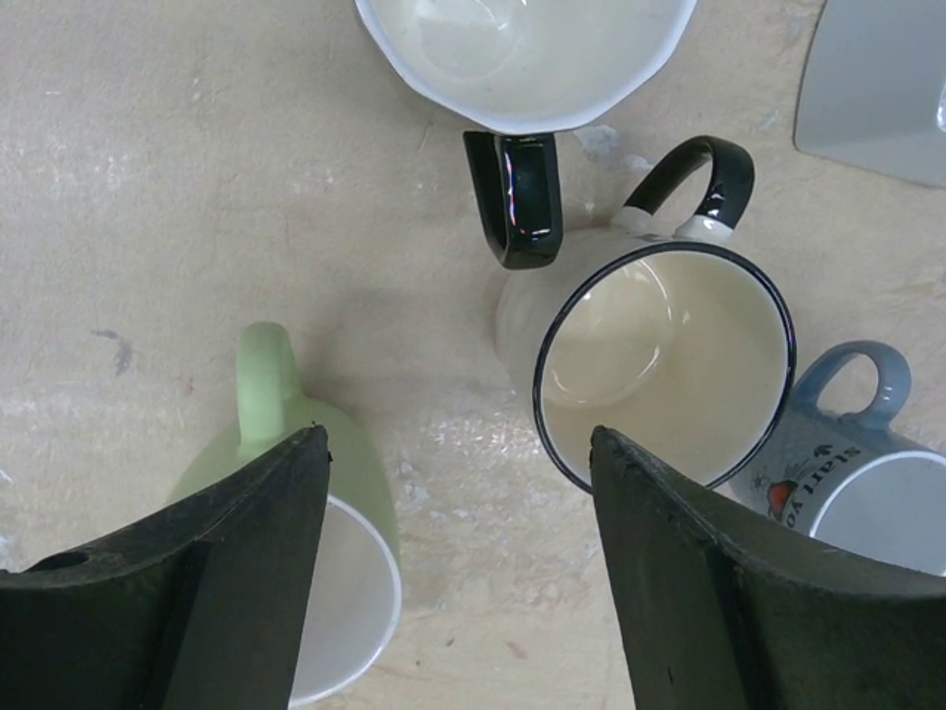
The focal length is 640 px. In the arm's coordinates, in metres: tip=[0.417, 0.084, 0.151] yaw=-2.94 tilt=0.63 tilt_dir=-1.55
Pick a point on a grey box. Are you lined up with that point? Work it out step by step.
Grey box: pixel (934, 89)
Where the gripper would land if lowered vertically: (416, 364)
Offset right in the picture ≈ 0.171 m
Offset up in the picture ≈ 0.105 m
Picture right, in the arm's axes = (cos(yaw), sin(yaw)) = (cos(-2.94), sin(-2.94)) = (-0.980, -0.200)
Picture up, in the arm's axes = (-sin(yaw), cos(yaw)) = (0.200, -0.980)
Move = offset right × picture right + offset up × picture up = 0.171 × (-0.980, -0.200) + 0.105 × (0.200, -0.980) = (-0.147, -0.137) m
Goal = tip + move = (0.417, 0.084) + (-0.147, -0.137) = (0.270, -0.053) m
Length of the move = √((-0.147)² + (-0.137)²) = 0.201 m
Lined up (within 0.02 m)? 0.201 ≥ 0.02, so no
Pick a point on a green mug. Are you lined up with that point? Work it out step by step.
Green mug: pixel (365, 487)
Where the gripper would land if lowered vertically: (416, 364)
Offset right in the picture ≈ -0.021 m
Offset up in the picture ≈ -0.025 m
Picture right, in the arm's axes = (cos(yaw), sin(yaw)) = (cos(-2.94), sin(-2.94)) = (-0.980, -0.200)
Picture up, in the arm's axes = (-sin(yaw), cos(yaw)) = (0.200, -0.980)
Move = offset right × picture right + offset up × picture up = -0.021 × (-0.980, -0.200) + (-0.025) × (0.200, -0.980) = (0.016, 0.029) m
Goal = tip + move = (0.417, 0.084) + (0.016, 0.029) = (0.433, 0.113) m
Length of the move = √(0.016² + 0.029²) = 0.033 m
Lined up (within 0.02 m)? 0.033 ≥ 0.02, so no
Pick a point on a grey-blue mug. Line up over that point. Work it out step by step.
Grey-blue mug: pixel (883, 487)
Where the gripper would land if lowered vertically: (416, 364)
Offset right in the picture ≈ 0.190 m
Offset up in the picture ≈ -0.046 m
Picture right, in the arm's axes = (cos(yaw), sin(yaw)) = (cos(-2.94), sin(-2.94)) = (-0.980, -0.200)
Picture up, in the arm's axes = (-sin(yaw), cos(yaw)) = (0.200, -0.980)
Move = offset right × picture right + offset up × picture up = 0.190 × (-0.980, -0.200) + (-0.046) × (0.200, -0.980) = (-0.195, 0.007) m
Goal = tip + move = (0.417, 0.084) + (-0.195, 0.007) = (0.222, 0.091) m
Length of the move = √((-0.195)² + 0.007²) = 0.195 m
Already lined up (within 0.02 m)? 0.195 ≥ 0.02, so no
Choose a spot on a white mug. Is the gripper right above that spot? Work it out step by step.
White mug: pixel (522, 51)
Where the gripper would land if lowered vertically: (416, 364)
Offset right in the picture ≈ 0.041 m
Offset up in the picture ≈ 0.126 m
Picture right, in the arm's axes = (cos(yaw), sin(yaw)) = (cos(-2.94), sin(-2.94)) = (-0.980, -0.200)
Picture up, in the arm's axes = (-sin(yaw), cos(yaw)) = (0.200, -0.980)
Move = offset right × picture right + offset up × picture up = 0.041 × (-0.980, -0.200) + 0.126 × (0.200, -0.980) = (-0.015, -0.132) m
Goal = tip + move = (0.417, 0.084) + (-0.015, -0.132) = (0.402, -0.048) m
Length of the move = √((-0.015)² + (-0.132)²) = 0.133 m
Lined up (within 0.02 m)? 0.133 ≥ 0.02, so no
